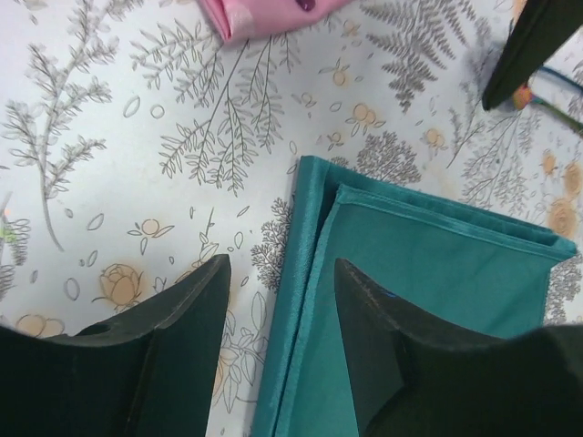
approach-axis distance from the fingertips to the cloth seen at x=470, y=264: 58 millimetres.
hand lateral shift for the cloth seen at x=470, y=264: Right: 134 millimetres.
